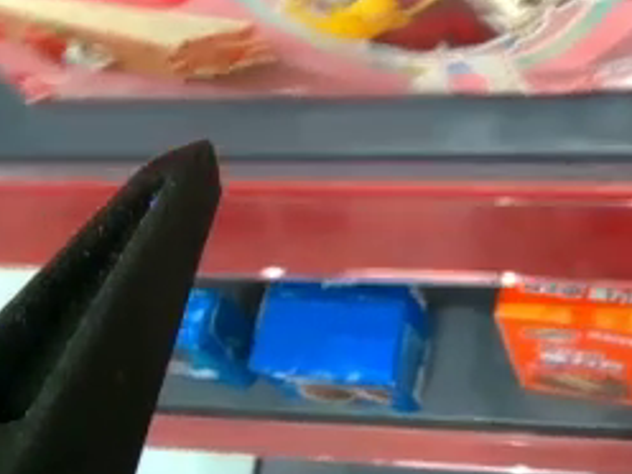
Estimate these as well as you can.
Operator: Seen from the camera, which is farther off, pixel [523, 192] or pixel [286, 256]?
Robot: I think pixel [286, 256].
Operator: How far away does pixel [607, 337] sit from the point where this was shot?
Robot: About 492mm.
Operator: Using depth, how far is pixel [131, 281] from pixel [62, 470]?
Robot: Close to 24mm.
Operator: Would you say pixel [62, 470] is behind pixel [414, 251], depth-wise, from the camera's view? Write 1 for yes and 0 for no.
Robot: 0
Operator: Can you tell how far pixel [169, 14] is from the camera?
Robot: Looks like 253mm.
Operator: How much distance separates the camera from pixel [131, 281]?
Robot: About 104mm from the camera.
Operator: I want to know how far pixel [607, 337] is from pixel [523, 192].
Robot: roughly 273mm
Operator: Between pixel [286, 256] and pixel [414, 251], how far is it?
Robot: Somewhere around 46mm.
